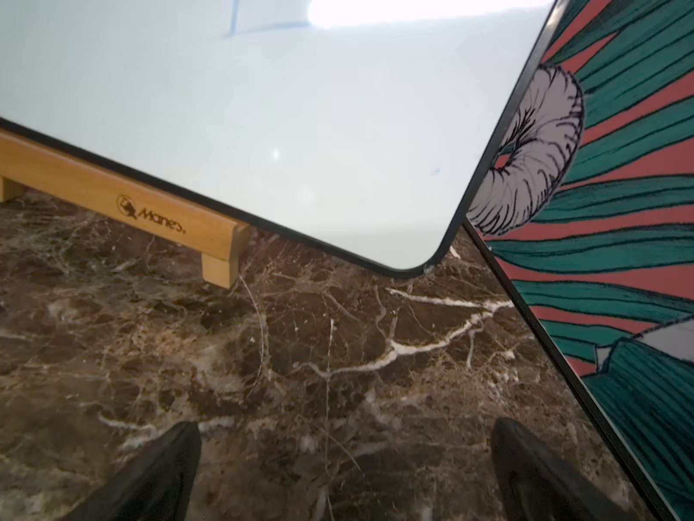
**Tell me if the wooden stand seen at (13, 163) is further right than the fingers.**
No.

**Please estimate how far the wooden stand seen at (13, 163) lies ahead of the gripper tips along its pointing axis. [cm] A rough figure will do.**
10

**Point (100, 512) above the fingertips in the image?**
No.

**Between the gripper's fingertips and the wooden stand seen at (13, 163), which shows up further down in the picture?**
The gripper's fingertips.

